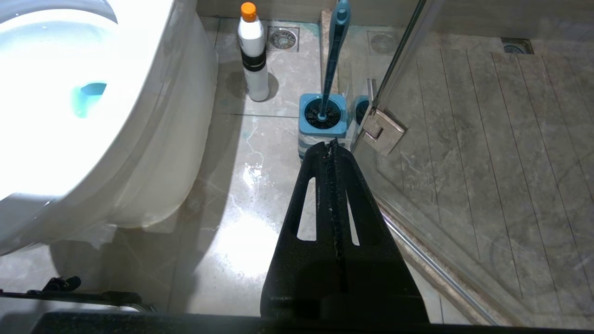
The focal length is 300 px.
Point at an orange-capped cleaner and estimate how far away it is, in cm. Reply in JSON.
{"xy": [253, 54], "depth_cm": 68.5}
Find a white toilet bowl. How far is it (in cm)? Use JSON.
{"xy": [153, 116], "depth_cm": 41.2}
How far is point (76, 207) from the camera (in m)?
0.334
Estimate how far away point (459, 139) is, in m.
0.392
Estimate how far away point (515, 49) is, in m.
0.287
